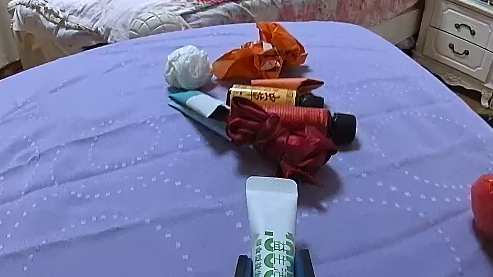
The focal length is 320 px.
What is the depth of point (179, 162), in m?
0.202
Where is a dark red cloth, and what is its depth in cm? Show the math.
Pixel: (298, 151)
Opposite edges: (227, 123), (325, 163)
Size in pixels = sqrt((325 - 227)^2 + (163 - 123)^2) = 106 px
Physical size: about 6.2 cm
Distance = focal length * physical size / size in pixels = 320 * 6.2 / 106 = 18.7 cm
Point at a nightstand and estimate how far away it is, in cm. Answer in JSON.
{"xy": [464, 35], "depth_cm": 136.0}
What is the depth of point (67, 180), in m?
0.187
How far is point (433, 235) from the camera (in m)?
0.165
